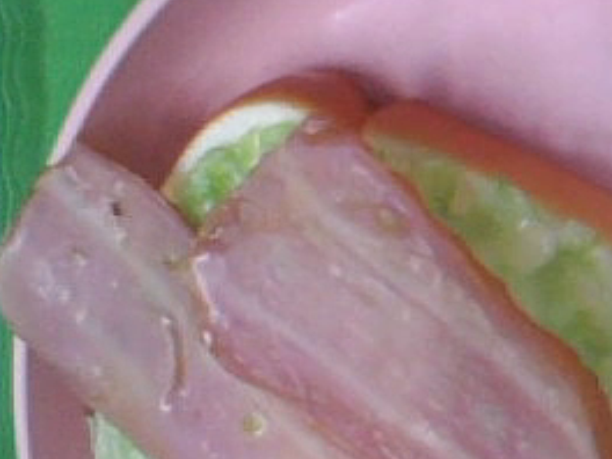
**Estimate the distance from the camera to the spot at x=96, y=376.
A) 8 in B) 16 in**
A

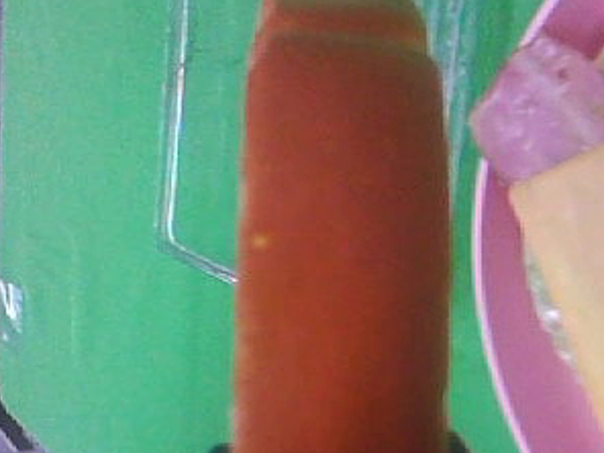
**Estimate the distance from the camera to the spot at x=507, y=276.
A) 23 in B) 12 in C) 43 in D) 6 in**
B

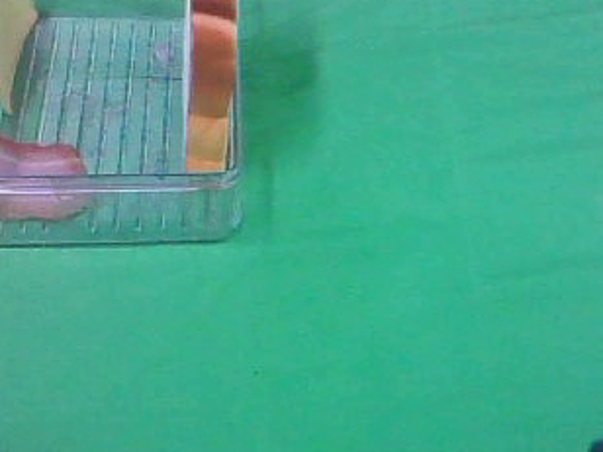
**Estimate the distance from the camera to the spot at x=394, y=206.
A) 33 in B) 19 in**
B

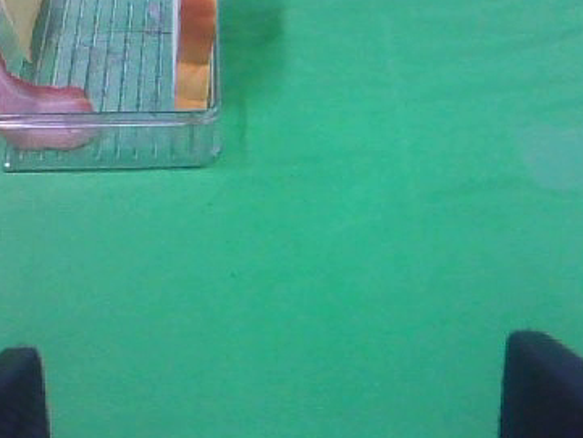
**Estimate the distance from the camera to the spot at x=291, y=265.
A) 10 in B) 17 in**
B

